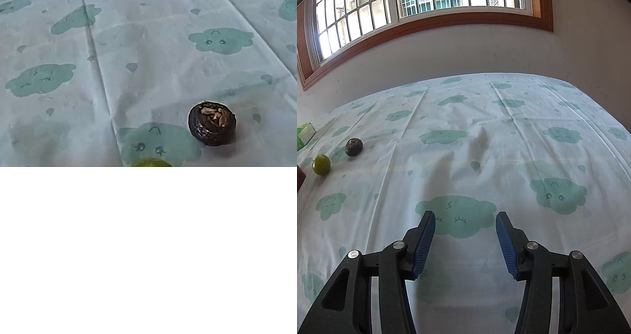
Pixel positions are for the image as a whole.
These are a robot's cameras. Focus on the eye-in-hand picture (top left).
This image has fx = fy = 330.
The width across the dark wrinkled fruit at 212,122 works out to 3.6 cm.
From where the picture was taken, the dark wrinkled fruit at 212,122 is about 24.0 cm away.
